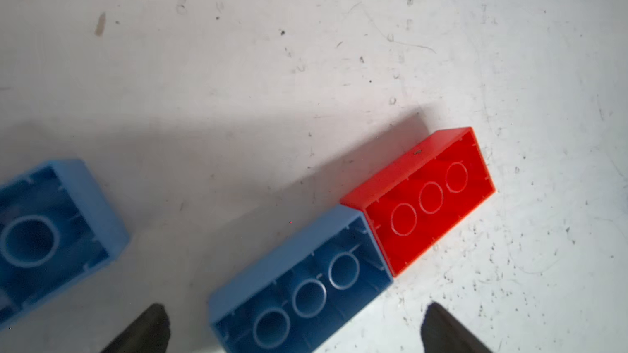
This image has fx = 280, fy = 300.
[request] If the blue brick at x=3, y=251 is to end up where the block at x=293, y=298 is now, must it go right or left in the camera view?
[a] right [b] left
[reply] a
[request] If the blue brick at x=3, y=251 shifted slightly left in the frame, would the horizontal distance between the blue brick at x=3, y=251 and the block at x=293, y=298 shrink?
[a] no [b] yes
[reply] a
